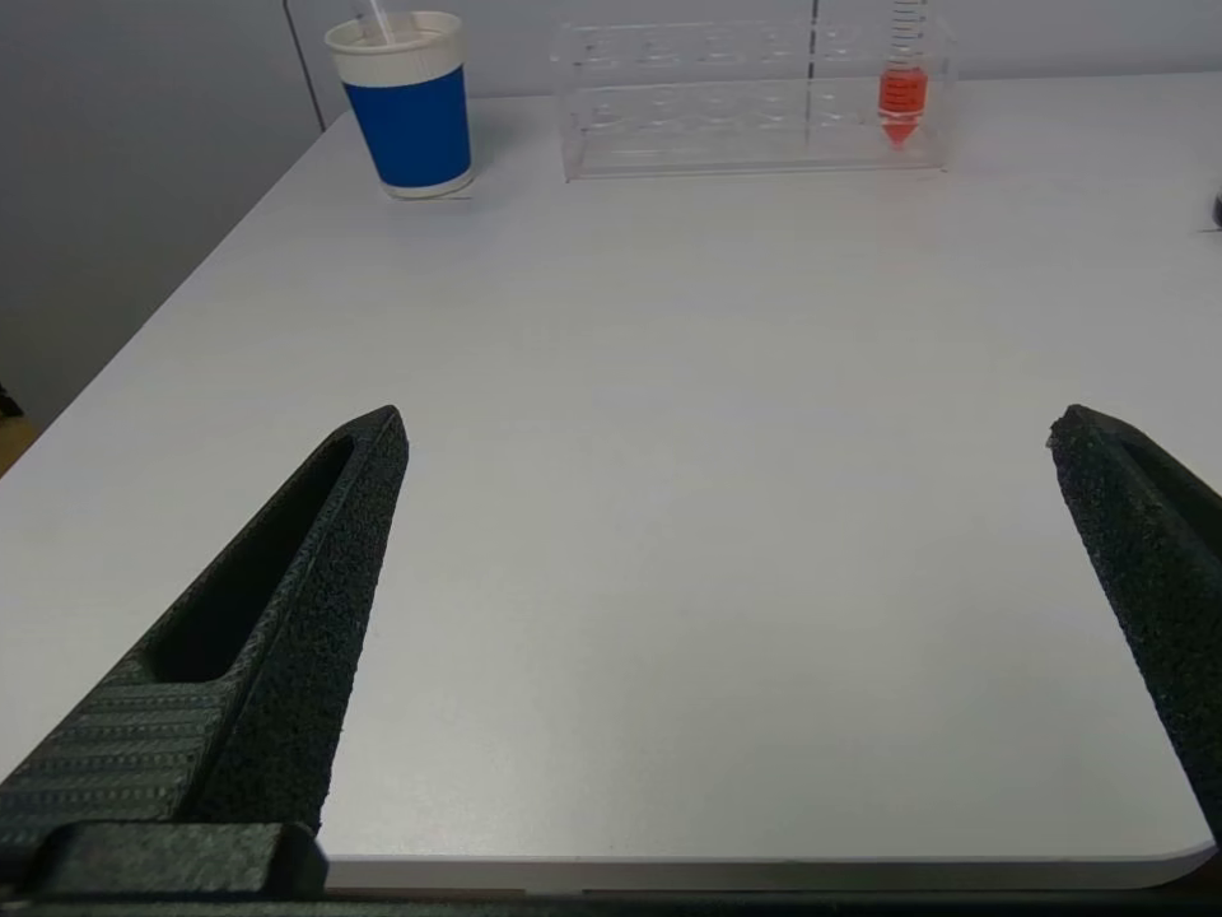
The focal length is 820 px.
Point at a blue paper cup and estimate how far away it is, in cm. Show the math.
Pixel: (404, 78)
Opposite edges: (355, 114), (465, 99)
Size in pixels = √((465 - 355)² + (114 - 99)²) = 111 px
True size ≈ 6.3 cm
Distance = focal length · true size / size in pixels = 820 · 6.3 / 111 = 46.5 cm
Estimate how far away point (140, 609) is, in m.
0.28
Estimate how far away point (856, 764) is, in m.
0.22
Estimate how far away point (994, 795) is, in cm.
21.5
